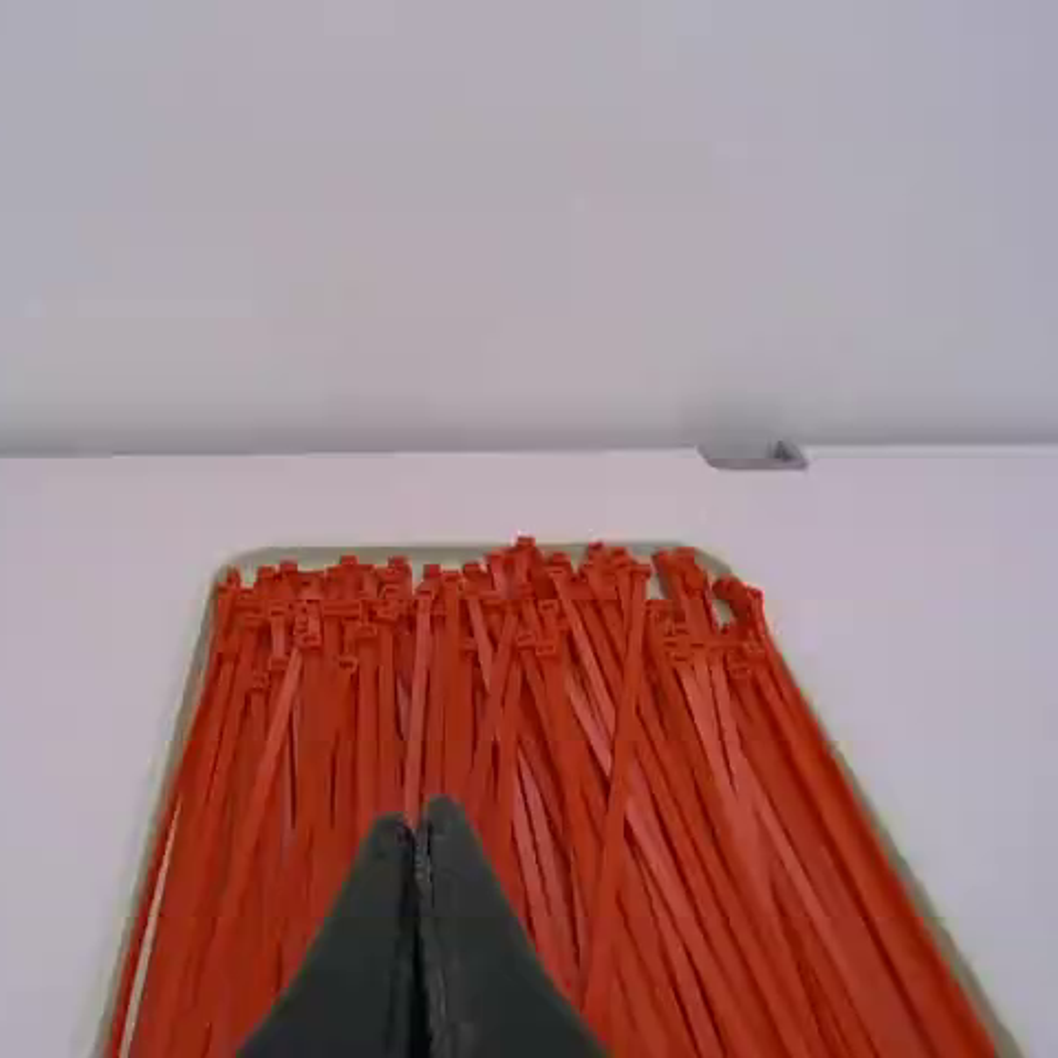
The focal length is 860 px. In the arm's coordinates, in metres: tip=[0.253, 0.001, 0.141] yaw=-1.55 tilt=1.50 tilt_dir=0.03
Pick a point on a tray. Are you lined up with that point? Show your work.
Tray: pixel (351, 552)
Going straight down, the gripper lands: below the picture
Offset right in the picture ≈ -0.035 m
Offset up in the picture ≈ 0.322 m
Picture right, in the arm's axes = (cos(yaw), sin(yaw)) = (cos(-1.55), sin(-1.55)) = (0.021, -1.000)
Picture up, in the arm's axes = (-sin(yaw), cos(yaw)) = (1.000, 0.021)
Move = offset right × picture right + offset up × picture up = -0.035 × (0.021, -1.000) + 0.322 × (1.000, 0.021) = (0.321, 0.042) m
Target = tip + move = (0.253, 0.001) + (0.321, 0.042) = (0.574, 0.043) m
Distance to move = √(0.321² + 0.042²) = 0.324 m
Lined up (within 0.02 m)? 0.324 ≥ 0.02, so no
